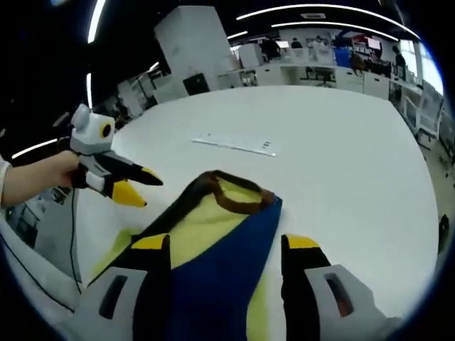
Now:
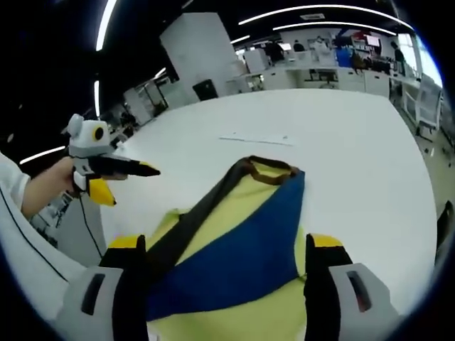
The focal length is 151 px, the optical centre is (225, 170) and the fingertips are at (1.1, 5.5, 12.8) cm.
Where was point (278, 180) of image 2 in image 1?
[246, 208]
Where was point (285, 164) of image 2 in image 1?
[256, 186]
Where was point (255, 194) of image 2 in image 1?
[217, 221]
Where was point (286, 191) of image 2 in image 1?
[255, 224]
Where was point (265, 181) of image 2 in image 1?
[229, 208]
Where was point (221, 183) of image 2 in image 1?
[177, 203]
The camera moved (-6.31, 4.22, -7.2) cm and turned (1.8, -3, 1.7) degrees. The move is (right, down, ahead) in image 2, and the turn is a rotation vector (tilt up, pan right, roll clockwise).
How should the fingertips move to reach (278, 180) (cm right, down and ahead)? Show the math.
Same point in image 1: (246, 208)
Lens distortion: small
With the camera's turn undone = (246, 208) rotated by (-1.8, 3, -1.7) degrees = (256, 213)
Parallax in y = 213 − 180 = 33 px
Pixels from centre = 213 − 170 = 43 px
Depth = (focal length × move down − pixels from centre × move ahead) / parallax = (151 × 4.22 − 43 × (-7.2)) / 33 = (637.22 − (-309.6)) / 33 = 946.82 / 33 = 28.7 cm
Right of the camera ≈ 10.5 cm
Down from the camera ≈ 2.0 cm
Offset = (right, down, depth) − fingertips = (10.5, 2.0, 28.7) − (1.1, 5.5, 12.8) = (9.4, -3.5, 15.9) cm
Between the fingers? no
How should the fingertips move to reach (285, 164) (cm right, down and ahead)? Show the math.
Same point in image 1: (256, 186)
Lens distortion: small
With the camera's turn undone = (256, 186) rotated by (-1.8, 3, -1.7) degrees = (265, 190)
Parallax in y = 190 − 164 = 26 px
Pixels from centre = 190 − 170 = 20 px
Depth = (focal length × move down − pixels from centre × move ahead) / parallax = (151 × 4.22 − 20 × (-7.2)) / 26 = (637.22 − (-144)) / 26 = 781.22 / 26 = 30.0 cm
Right of the camera ≈ 12.7 cm
Down from the camera ≈ -1.3 cm
Offset = (right, down, depth) − fingertips = (12.7, -1.3, 30.0) − (1.1, 5.5, 12.8) = (11.6, -6.8, 17.2) cm
Between the fingers? no
